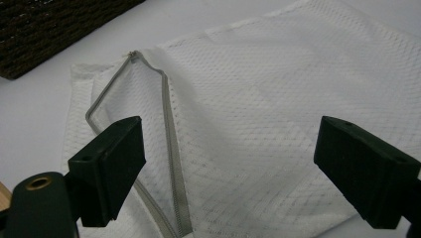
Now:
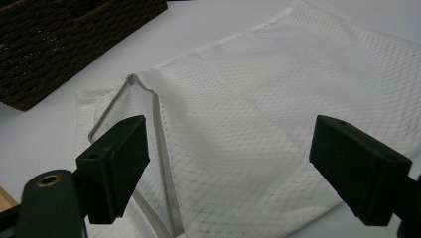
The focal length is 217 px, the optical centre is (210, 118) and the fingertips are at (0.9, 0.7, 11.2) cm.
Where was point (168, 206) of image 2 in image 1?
[175, 202]
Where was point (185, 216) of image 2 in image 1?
[194, 215]
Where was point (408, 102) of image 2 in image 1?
out of view
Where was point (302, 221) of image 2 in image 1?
[320, 228]
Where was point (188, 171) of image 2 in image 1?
[199, 164]
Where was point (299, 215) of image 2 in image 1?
[317, 221]
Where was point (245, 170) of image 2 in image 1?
[260, 167]
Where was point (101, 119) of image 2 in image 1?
[100, 97]
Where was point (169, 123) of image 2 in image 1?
[179, 109]
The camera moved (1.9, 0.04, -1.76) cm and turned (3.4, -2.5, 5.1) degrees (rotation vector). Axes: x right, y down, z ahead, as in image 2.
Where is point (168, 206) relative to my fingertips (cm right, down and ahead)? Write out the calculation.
Match in image 1: (175, 202)
Lens distortion: small
With the camera's turn undone = (175, 202) rotated by (-3.4, 2.5, -5.1) degrees = (192, 219)
Shift in x = 192 - 168 = 24 px
Pixels from centre = 192 - 210 = -18 px
Depth = (focal length × move right - pixels from centre × move ahead) / shift = (217 × 1.9 - (-18) × (-1.76)) / 24 = (412.3 - 31.68) / 24 = 380.62 / 24 = 15.9 cm
Right of the camera = (x - centre x) × depth / focal length = (168 - 210) × 15.9 / 217 = -3.1 cm
Down from the camera = (y - centre y) × depth / focal length = (206 - 118) × 15.9 / 217 = 6.4 cm
From the fingertips = (right, down, depth) - fingertips = (-3.1, 6.4, 15.9) - (0.9, 0.7, 11.2) = (-4.0, 5.7, 4.7) cm
If I closed now, would that point be between the fingertips? no
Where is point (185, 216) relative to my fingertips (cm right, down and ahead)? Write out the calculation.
Match in image 1: (194, 215)
Lens distortion: small
With the camera's turn undone = (194, 215) rotated by (-3.4, 2.5, -5.1) degrees = (213, 231)
Shift in x = 213 - 185 = 28 px
Pixels from centre = 213 - 210 = 3 px
Depth = (focal length × move right - pixels from centre × move ahead) / shift = (217 × 1.9 - 3 × (-1.76)) / 28 = (412.3 - (-5.28)) / 28 = 417.58 / 28 = 14.9 cm
Right of the camera = (x - centre x) × depth / focal length = (185 - 210) × 14.9 / 217 = -1.7 cm
Down from the camera = (y - centre y) × depth / focal length = (216 - 118) × 14.9 / 217 = 6.7 cm
From the fingertips = (right, down, depth) - fingertips = (-1.7, 6.7, 14.9) - (0.9, 0.7, 11.2) = (-2.6, 6.0, 3.7) cm
If I closed now, would that point be between the fingertips? no
